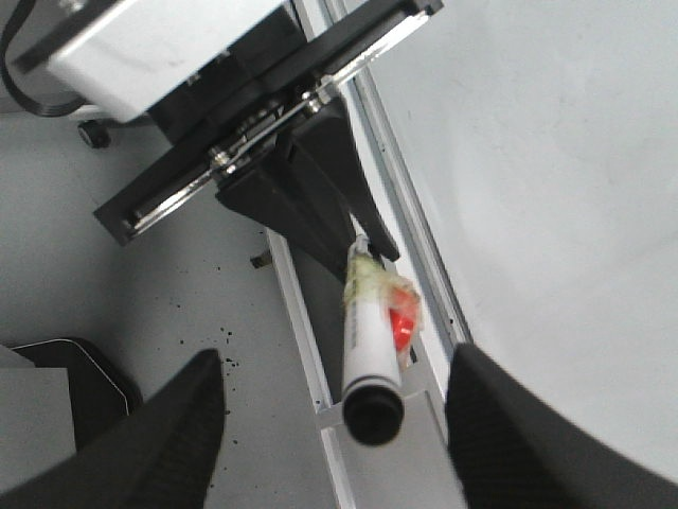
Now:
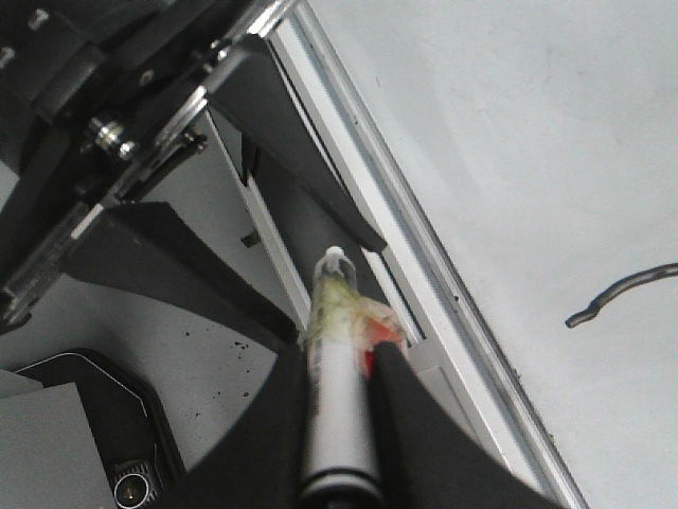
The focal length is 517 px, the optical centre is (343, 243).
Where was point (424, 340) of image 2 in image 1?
[415, 363]
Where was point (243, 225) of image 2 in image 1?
[255, 246]
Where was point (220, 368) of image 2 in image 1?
hidden
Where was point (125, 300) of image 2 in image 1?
[129, 299]
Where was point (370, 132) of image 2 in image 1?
[395, 159]
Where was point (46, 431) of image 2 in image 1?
[30, 408]
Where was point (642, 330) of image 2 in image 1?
[613, 356]
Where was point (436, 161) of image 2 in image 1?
[451, 190]
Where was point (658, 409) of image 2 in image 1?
[620, 434]
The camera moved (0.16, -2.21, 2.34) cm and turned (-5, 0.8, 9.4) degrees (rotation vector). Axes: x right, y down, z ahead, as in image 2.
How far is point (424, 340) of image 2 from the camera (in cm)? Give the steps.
Match in image 1: (415, 363)
Lens distortion: small
Corrected for the turn = (415, 363) rotated by (5, -0.8, -9.4) degrees = (421, 304)
Parallax in y = 304 - 340 = -36 px
Pixels from centre = 304 - 243 = 61 px
Depth = (focal length * move down - pixels from centre * move ahead) / parallax = (517 * (-2.21) - 61 * 2.34) / (-36) = (-1142.57 - 142.74) / (-36) = -1285.31 / (-36) = 35.7 cm
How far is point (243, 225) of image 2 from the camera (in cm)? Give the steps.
Match in image 1: (255, 246)
Lens distortion: small
Corrected for the turn = (255, 246) rotated by (5, -0.8, -9.4) degrees = (245, 216)
Parallax in y = 216 - 225 = -9 px, too small to triangulate
Depth by eye ~ 117.8 cm
